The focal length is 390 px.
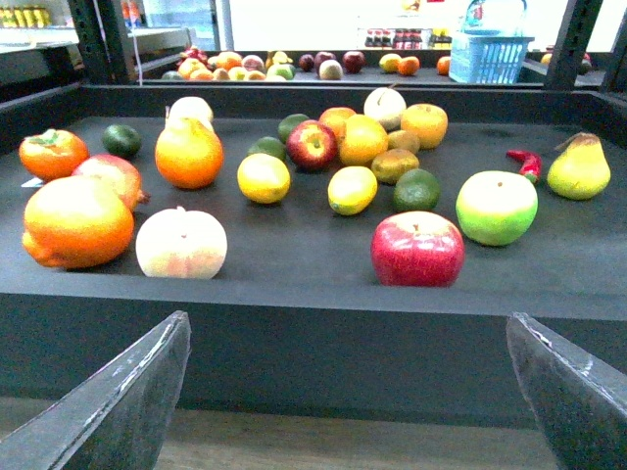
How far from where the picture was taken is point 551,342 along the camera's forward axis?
8.5cm

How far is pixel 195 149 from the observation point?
0.542 meters

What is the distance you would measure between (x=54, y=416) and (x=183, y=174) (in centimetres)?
51.8

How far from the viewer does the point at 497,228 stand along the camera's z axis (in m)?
0.412

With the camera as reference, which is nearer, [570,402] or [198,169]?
[570,402]

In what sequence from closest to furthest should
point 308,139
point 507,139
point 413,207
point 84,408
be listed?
1. point 84,408
2. point 413,207
3. point 308,139
4. point 507,139

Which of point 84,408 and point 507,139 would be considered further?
point 507,139

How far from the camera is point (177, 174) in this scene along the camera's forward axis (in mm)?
549

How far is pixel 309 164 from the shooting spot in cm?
61.4

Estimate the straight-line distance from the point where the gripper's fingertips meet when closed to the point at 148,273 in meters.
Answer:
0.279

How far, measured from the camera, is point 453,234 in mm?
331

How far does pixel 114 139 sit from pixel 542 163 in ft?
2.423

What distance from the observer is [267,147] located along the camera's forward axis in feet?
1.979

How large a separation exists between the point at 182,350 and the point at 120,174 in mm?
439

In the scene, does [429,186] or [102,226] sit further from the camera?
[429,186]

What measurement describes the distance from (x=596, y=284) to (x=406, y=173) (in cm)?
24.9

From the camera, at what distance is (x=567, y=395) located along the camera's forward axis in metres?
0.079

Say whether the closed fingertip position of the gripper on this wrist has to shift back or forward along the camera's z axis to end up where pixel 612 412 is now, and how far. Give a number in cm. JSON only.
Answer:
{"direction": "back", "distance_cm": 3.1}

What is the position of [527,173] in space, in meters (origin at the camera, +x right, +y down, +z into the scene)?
(0.316, -0.097, 0.572)

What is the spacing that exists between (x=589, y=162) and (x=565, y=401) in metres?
0.568

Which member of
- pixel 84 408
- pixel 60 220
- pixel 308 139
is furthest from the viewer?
pixel 308 139

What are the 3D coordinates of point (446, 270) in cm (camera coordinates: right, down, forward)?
(10.8, 2.5, 31.7)

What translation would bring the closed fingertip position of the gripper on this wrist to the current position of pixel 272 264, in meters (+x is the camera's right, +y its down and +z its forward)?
(-0.050, 0.004, 0.304)

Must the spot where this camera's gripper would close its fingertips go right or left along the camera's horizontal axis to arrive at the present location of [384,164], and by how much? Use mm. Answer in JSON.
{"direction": "right", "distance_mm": 97}

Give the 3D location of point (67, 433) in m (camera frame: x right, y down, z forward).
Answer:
(-0.039, 0.031, 0.061)

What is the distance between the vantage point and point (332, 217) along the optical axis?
0.497 meters

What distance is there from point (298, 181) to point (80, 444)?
1.793ft
